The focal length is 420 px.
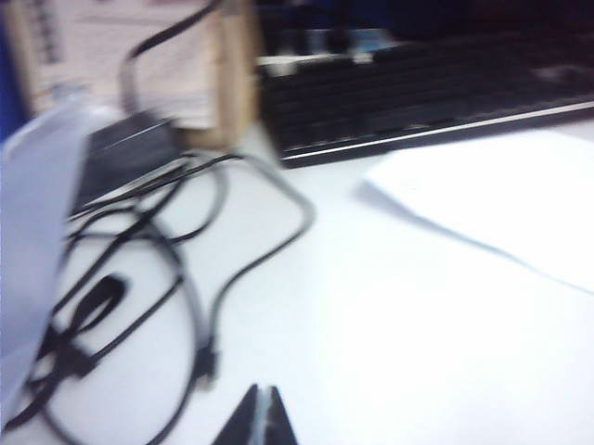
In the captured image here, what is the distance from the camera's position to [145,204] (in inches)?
14.28

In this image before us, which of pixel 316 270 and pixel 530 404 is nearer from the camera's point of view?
pixel 530 404

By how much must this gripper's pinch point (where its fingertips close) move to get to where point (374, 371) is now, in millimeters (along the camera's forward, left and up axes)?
(156, -51, -50)

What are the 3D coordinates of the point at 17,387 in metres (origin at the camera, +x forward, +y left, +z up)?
(0.232, 0.158, -0.091)

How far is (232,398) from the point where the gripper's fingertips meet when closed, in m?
0.162

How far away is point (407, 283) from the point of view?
299 mm

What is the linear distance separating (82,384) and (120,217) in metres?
0.146

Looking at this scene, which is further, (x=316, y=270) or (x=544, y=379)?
(x=316, y=270)

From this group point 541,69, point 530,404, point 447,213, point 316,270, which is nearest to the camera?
point 530,404

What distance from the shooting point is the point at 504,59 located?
1.555 ft

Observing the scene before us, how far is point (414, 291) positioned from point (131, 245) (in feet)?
0.715

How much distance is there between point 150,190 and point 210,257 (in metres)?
0.099

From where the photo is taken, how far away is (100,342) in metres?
0.269

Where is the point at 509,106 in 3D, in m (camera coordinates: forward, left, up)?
(0.420, -0.203, 0.117)

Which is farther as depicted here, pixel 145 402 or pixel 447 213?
pixel 447 213

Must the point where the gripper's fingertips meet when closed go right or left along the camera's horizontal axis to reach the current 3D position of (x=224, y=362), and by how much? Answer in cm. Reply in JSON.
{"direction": "left", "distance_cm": 4.0}

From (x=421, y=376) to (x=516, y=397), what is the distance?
52 mm

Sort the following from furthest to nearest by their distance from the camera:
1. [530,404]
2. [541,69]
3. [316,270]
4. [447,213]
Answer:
[541,69]
[447,213]
[316,270]
[530,404]

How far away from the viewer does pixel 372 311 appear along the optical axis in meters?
0.283

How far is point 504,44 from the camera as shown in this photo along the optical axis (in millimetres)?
498

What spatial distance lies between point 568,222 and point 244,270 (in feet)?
0.856

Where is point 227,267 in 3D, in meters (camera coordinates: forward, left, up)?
(0.314, 0.058, -0.033)

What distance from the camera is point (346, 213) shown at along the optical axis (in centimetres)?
35.5

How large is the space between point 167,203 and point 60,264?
9.4 cm

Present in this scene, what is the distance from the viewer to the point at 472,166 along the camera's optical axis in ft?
1.313

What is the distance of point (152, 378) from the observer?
25.1 cm

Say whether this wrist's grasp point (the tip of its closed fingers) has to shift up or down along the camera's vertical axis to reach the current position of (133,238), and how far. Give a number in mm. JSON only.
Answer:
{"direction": "up", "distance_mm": 26}
